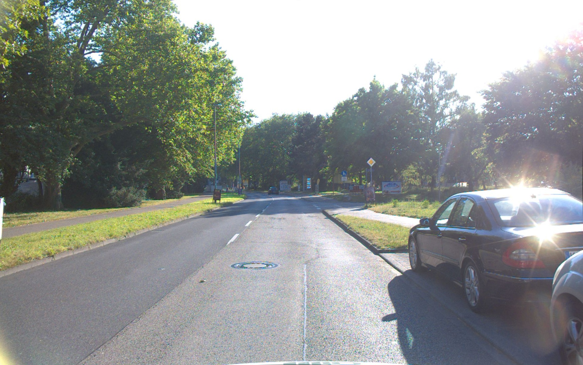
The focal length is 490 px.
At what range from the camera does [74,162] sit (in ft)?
110

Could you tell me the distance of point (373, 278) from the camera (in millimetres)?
8490

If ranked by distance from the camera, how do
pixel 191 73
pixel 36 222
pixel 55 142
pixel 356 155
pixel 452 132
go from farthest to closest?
pixel 452 132 > pixel 356 155 > pixel 191 73 > pixel 55 142 > pixel 36 222

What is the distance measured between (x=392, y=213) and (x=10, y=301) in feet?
64.8

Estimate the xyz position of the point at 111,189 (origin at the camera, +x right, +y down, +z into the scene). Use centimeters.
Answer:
(-1349, 73, 3581)

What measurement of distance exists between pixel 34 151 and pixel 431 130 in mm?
53273

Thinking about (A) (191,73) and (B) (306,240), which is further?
(A) (191,73)

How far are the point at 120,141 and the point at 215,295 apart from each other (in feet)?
114

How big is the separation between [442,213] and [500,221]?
6.04ft

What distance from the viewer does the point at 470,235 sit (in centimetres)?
606

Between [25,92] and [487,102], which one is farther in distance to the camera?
[487,102]

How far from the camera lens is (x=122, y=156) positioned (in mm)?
37431

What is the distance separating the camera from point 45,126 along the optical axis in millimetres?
29600

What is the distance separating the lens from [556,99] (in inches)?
1183

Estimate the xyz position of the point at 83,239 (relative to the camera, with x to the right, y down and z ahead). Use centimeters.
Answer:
(-600, 162, 1384)

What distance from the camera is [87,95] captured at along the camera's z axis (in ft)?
119

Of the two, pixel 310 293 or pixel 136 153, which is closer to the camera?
pixel 310 293

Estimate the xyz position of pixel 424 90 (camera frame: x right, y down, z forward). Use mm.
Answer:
(17894, -11815, 68449)

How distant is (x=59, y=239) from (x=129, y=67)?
56.0ft

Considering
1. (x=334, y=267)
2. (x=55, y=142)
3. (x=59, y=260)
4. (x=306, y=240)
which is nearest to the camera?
(x=334, y=267)

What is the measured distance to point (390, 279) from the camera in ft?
27.3

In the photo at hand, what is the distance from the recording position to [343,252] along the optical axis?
11.7 m

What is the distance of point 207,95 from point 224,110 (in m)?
20.0
